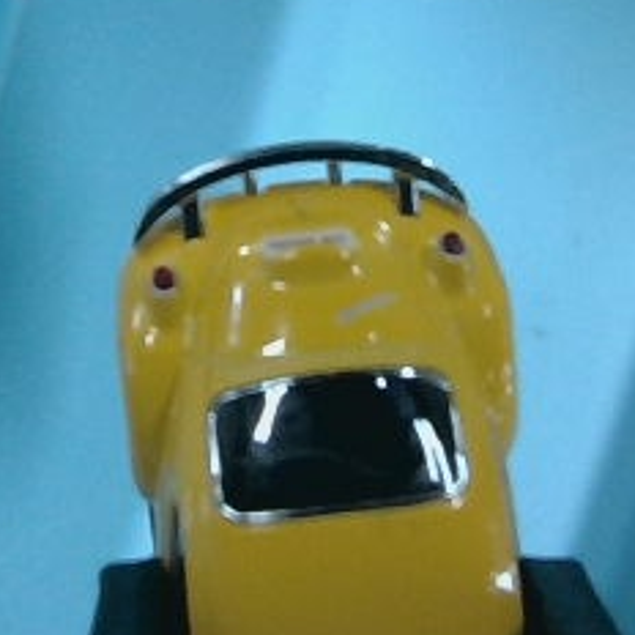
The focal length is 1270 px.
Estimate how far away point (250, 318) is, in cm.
14.2
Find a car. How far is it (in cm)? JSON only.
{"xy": [316, 335], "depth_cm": 14.0}
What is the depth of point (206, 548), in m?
0.13
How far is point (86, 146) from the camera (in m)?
0.28
